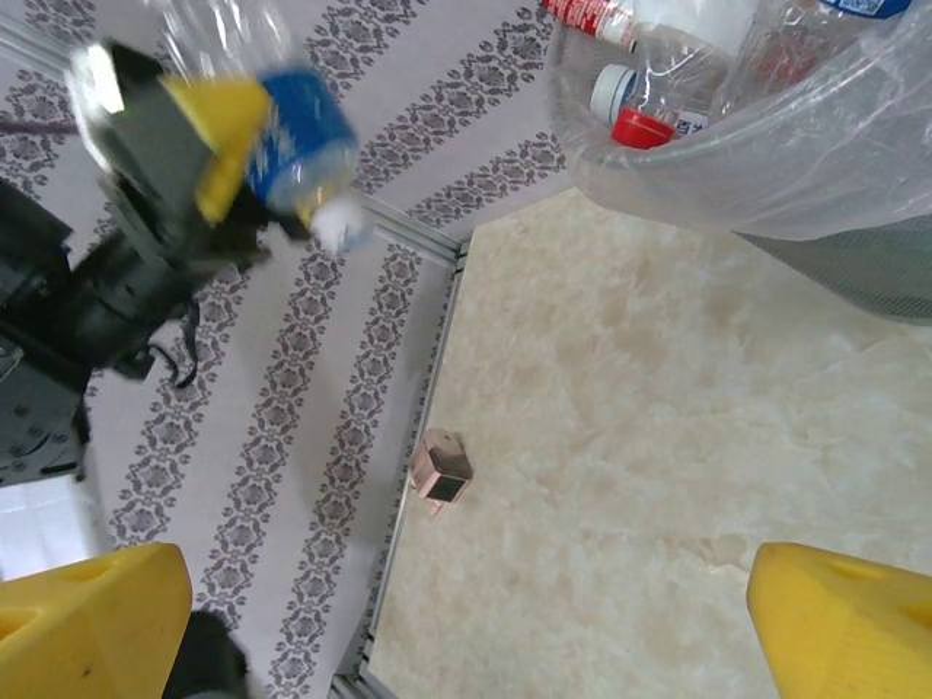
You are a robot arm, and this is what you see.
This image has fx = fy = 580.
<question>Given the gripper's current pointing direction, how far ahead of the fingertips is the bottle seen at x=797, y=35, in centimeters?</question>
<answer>About 16.7 centimeters.</answer>
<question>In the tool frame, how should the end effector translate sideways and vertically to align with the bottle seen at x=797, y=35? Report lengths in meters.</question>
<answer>0.121 meters right, 0.088 meters up.</answer>
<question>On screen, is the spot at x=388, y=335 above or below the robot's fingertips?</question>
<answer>Above.</answer>
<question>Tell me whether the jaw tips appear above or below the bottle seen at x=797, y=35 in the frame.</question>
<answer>Below.</answer>
